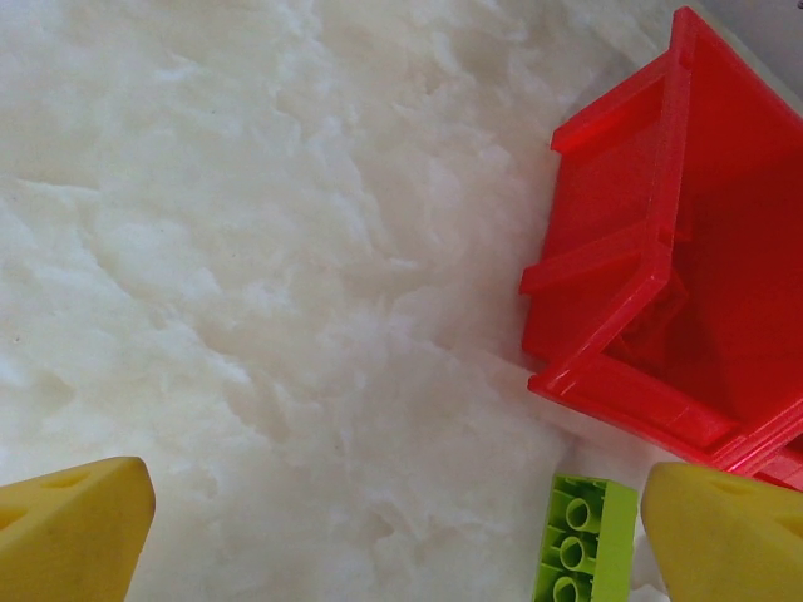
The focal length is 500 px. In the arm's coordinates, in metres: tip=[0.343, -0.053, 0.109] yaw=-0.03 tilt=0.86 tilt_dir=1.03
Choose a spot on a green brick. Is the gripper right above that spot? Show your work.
Green brick: at (581, 539)
Going straight down, the gripper lands at: (264, 463)
Offset right in the image ~ 0.130 m
Offset up in the image ~ -0.032 m
Image right, in the arm's axes = (cos(yaw), sin(yaw)) = (cos(-0.03), sin(-0.03)) = (1.000, -0.030)
Image up, in the arm's axes = (-sin(yaw), cos(yaw)) = (0.030, 1.000)
Move = offset right * image right + offset up * image up = 0.130 * (1.000, -0.030) + (-0.032) * (0.030, 1.000) = (0.129, -0.036) m
Goal = tip + move = (0.343, -0.053) + (0.129, -0.036) = (0.472, -0.089) m
Distance to move = sqrt(0.129**2 + (-0.036)**2) = 0.134 m
Lined up (within 0.02 m)? 0.134 >= 0.02, so no
